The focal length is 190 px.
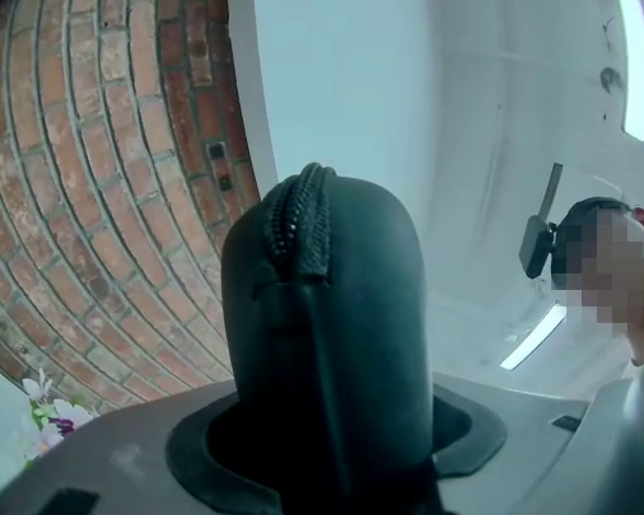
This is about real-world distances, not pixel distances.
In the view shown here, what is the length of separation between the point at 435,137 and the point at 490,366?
2.917 meters

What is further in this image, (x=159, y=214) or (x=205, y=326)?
(x=205, y=326)

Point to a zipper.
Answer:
[304,215]

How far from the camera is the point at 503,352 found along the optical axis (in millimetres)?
1623

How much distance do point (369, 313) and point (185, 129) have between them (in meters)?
0.500

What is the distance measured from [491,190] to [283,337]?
7.008 ft

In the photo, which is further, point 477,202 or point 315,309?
point 477,202

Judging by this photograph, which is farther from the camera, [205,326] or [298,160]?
[205,326]

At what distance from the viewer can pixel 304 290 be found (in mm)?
69

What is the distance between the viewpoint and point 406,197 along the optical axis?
43.03 inches

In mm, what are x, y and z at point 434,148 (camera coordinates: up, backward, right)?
(966, -1409, 942)

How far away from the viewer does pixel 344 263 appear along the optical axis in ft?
0.234

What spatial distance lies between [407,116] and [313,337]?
111.1cm

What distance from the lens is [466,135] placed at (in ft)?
4.226

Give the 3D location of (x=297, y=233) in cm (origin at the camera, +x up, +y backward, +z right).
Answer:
(0.9, -7.4, -1.0)

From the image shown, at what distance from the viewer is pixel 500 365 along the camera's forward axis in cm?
170.3

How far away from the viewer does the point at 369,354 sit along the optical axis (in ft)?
0.207

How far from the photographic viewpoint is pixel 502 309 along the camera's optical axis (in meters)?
1.715
